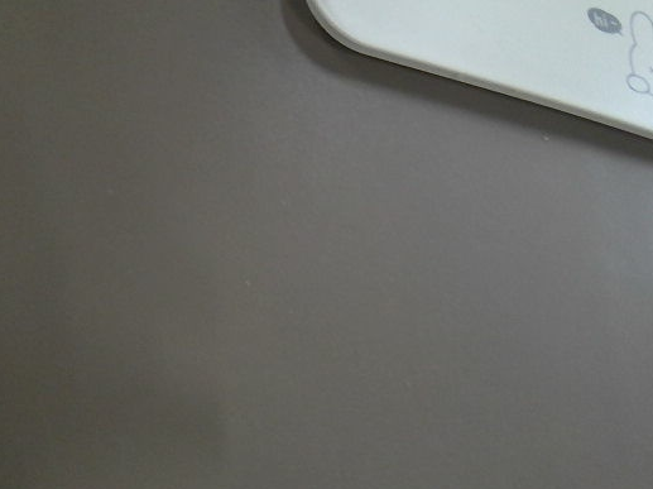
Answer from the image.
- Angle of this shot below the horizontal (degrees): 62°
